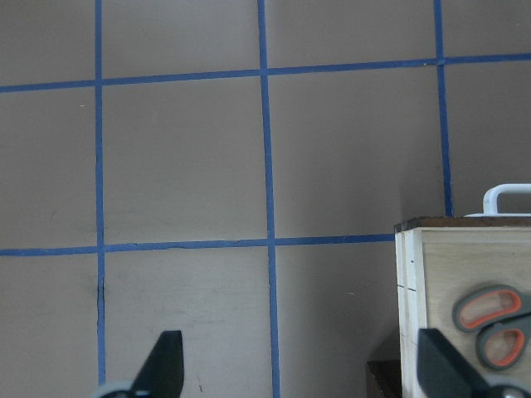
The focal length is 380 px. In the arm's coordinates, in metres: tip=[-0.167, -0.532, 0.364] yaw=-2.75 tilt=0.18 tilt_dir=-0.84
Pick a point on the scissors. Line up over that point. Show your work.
Scissors: pixel (496, 310)
Spot straight below the gripper: (294, 260)
Offset right in the picture: about 0.204 m
Offset up in the picture: about -0.042 m
Picture right, in the arm's axes = (cos(yaw), sin(yaw)) = (cos(-2.75), sin(-2.75)) = (-0.924, -0.382)
Picture up, in the arm's axes = (-sin(yaw), cos(yaw)) = (0.382, -0.924)
Move = offset right * picture right + offset up * picture up = 0.204 * (-0.924, -0.382) + (-0.042) * (0.382, -0.924) = (-0.205, -0.039) m
New position = tip + move = (-0.167, -0.532) + (-0.205, -0.039) = (-0.372, -0.571) m
Distance to move = sqrt((-0.205)^2 + (-0.039)^2) = 0.209 m
Lined up to begin with (within 0.02 m)? 0.209 >= 0.02, so no
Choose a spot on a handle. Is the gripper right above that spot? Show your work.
Handle: pixel (502, 342)
Spot straight below the gripper: (294, 260)
Offset right in the picture: about 0.210 m
Offset up in the picture: about -0.074 m
Picture right, in the arm's axes = (cos(yaw), sin(yaw)) = (cos(-2.75), sin(-2.75)) = (-0.924, -0.382)
Picture up, in the arm's axes = (-sin(yaw), cos(yaw)) = (0.382, -0.924)
Move = offset right * picture right + offset up * picture up = 0.210 * (-0.924, -0.382) + (-0.074) * (0.382, -0.924) = (-0.222, -0.012) m
New position = tip + move = (-0.167, -0.532) + (-0.222, -0.012) = (-0.389, -0.544) m
Distance to move = sqrt((-0.222)^2 + (-0.012)^2) = 0.222 m
Lined up (within 0.02 m)? 0.222 >= 0.02, so no
